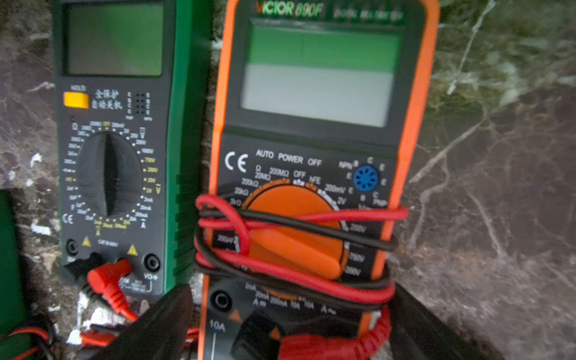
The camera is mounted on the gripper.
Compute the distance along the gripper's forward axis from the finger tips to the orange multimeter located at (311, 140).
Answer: 1.2 cm.
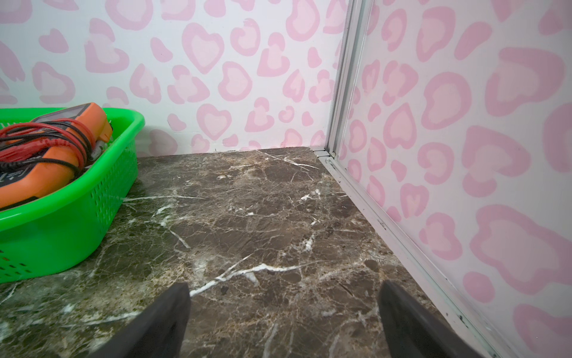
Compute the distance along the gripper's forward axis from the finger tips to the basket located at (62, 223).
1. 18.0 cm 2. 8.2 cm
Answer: 2
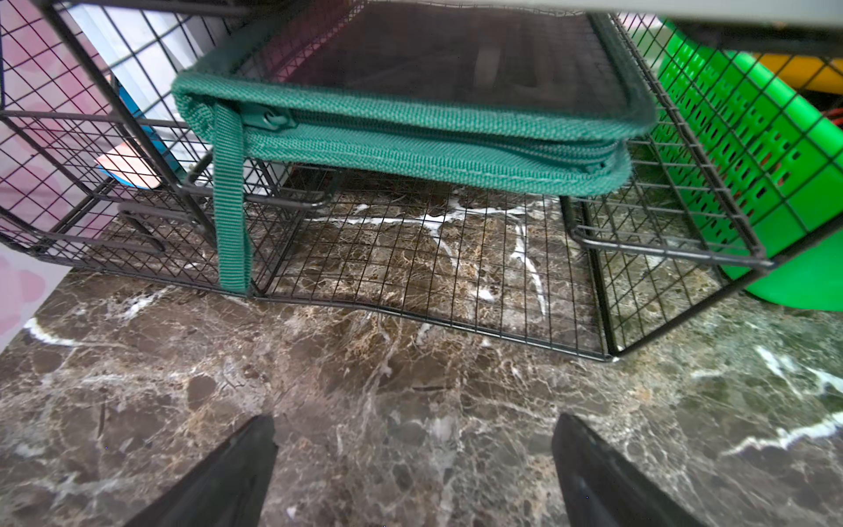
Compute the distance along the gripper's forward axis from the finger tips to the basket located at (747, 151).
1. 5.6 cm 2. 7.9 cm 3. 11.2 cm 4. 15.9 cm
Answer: 3
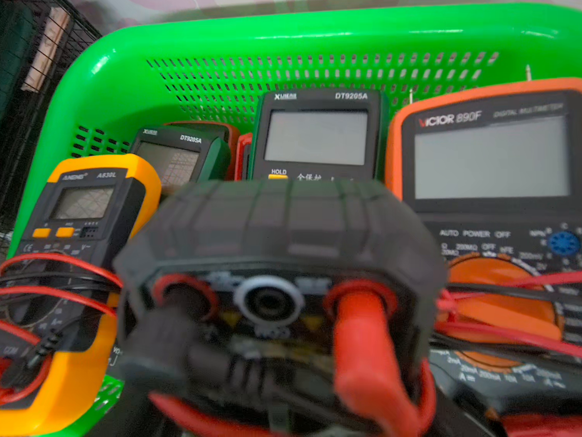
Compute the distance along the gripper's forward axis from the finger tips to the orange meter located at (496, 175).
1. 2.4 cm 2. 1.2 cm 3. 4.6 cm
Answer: 3
